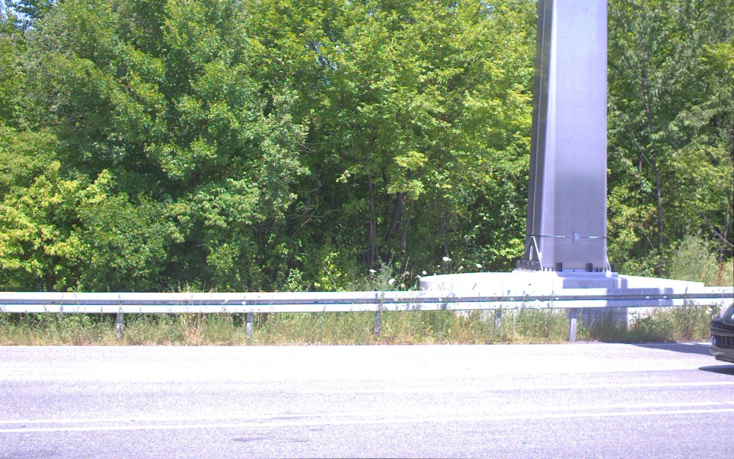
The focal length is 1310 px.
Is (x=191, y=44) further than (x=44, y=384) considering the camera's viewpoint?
Yes

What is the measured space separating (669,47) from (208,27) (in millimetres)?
10706

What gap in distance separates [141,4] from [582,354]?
10377 mm

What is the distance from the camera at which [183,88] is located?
2243cm

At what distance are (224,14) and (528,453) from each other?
48.0 feet

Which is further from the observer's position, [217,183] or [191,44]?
[217,183]

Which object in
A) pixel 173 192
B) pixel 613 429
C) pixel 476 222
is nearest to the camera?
pixel 613 429

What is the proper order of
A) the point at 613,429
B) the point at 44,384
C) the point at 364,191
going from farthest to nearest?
the point at 364,191
the point at 44,384
the point at 613,429

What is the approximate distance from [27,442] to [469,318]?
40.6 ft

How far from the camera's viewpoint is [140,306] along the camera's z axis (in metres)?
20.1

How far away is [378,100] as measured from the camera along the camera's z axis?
25.3 meters

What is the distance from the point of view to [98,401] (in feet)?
38.7

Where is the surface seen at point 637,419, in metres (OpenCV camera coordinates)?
(2.31, 1.64, 11.10)

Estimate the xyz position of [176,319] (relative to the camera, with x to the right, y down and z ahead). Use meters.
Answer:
(-3.03, 1.53, 21.16)

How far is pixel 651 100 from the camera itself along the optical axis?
29449mm

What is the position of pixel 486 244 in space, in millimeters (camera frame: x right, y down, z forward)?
(2836, 456, 30517)

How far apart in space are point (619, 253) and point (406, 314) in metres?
4.81

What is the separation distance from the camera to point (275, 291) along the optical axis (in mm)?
23318

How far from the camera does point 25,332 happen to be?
19.8m

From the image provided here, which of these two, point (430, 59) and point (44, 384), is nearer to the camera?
point (44, 384)

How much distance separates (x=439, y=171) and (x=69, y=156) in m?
6.64

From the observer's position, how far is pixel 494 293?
20.9 m

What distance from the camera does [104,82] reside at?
21701 millimetres
